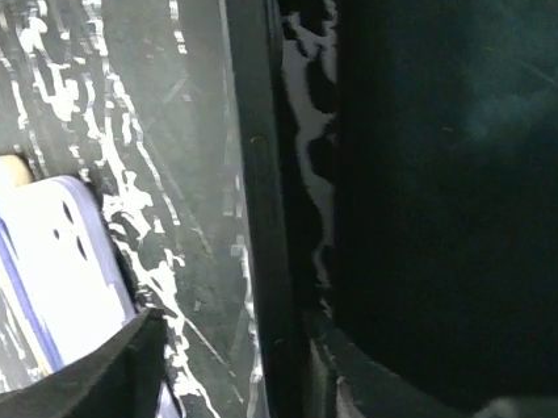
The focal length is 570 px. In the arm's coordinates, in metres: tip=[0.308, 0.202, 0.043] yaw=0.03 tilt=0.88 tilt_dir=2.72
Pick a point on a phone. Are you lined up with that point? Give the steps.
Phone: pixel (47, 232)
Going straight down, the gripper lands at: (287, 289)
Offset right in the image ≈ -0.154 m
Offset up in the image ≈ -0.039 m (as if seen from straight overhead; perspective puts the point's pixel above the landing spot)
Image right, in the arm's axes = (cos(yaw), sin(yaw)) = (cos(0.03), sin(0.03)) = (1.000, 0.030)
Image up, in the arm's axes = (-sin(yaw), cos(yaw)) = (-0.030, 1.000)
Move = offset right × image right + offset up × image up = -0.154 × (1.000, 0.030) + (-0.039) × (-0.030, 1.000) = (-0.153, -0.044) m
Target = tip + move = (0.308, 0.202) + (-0.153, -0.044) = (0.155, 0.158) m
Length of the move = √((-0.153)² + (-0.044)²) = 0.159 m
Lined up (within 0.02 m)? 0.159 ≥ 0.02, so no
